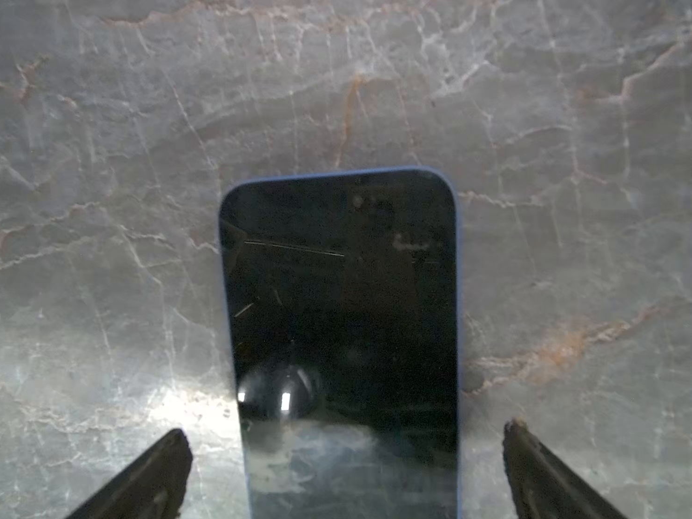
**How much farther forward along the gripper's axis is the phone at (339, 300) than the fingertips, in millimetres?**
20 millimetres

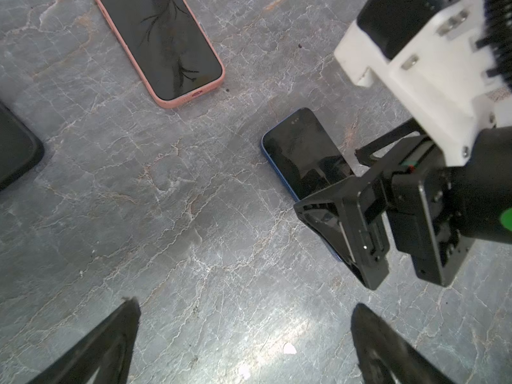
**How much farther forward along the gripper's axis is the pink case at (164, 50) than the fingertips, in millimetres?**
173 millimetres

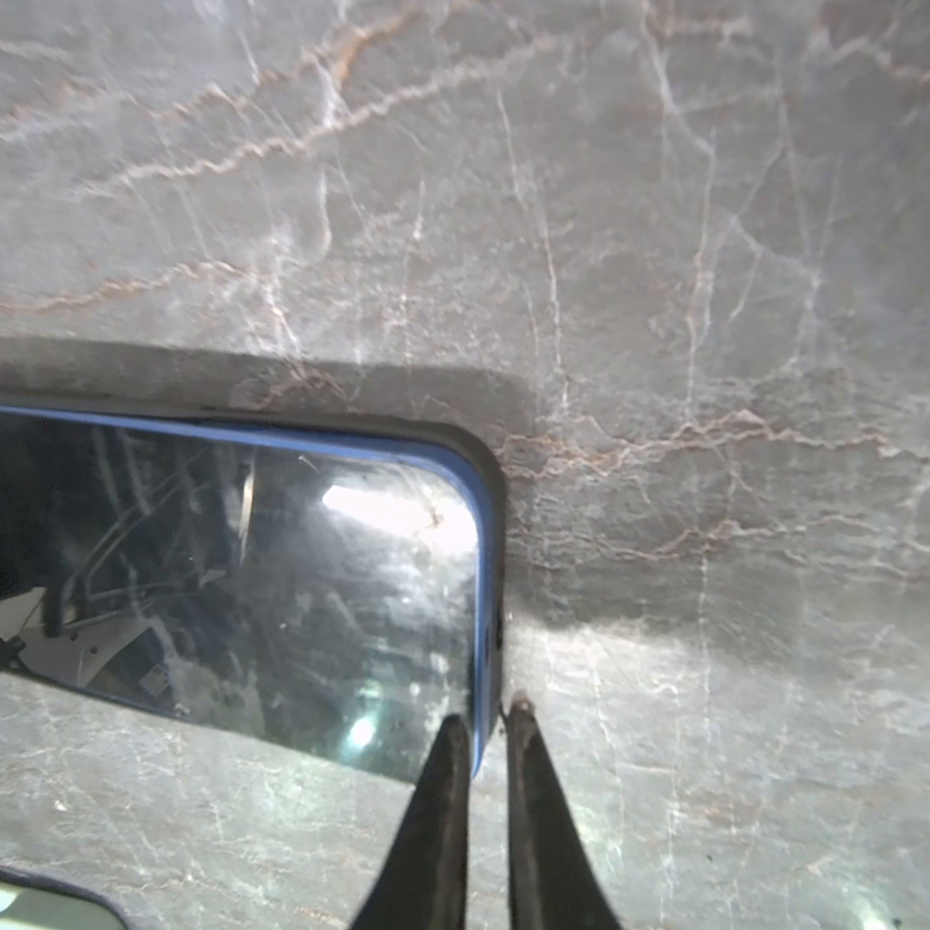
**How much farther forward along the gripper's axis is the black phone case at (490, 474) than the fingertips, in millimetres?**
25 millimetres

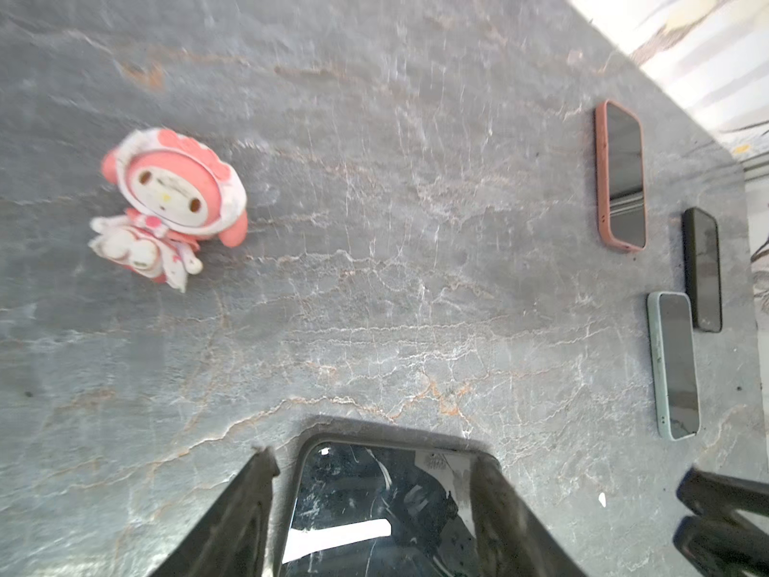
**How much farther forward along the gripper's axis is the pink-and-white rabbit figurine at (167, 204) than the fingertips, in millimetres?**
70 millimetres

